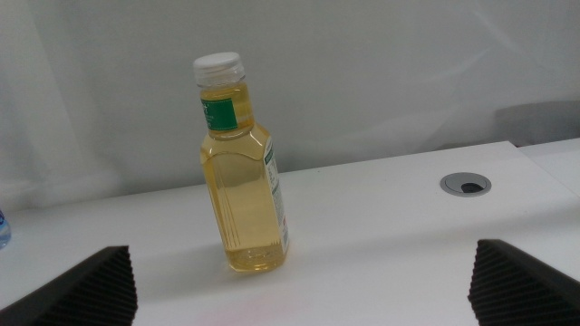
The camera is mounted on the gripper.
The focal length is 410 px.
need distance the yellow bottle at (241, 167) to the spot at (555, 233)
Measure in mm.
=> 302
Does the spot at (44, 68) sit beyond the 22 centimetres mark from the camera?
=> Yes.
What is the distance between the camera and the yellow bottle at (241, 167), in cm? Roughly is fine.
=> 34
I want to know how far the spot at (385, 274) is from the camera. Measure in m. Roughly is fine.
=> 0.37
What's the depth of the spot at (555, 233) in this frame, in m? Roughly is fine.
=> 0.39
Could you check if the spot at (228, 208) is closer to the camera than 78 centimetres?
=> Yes.
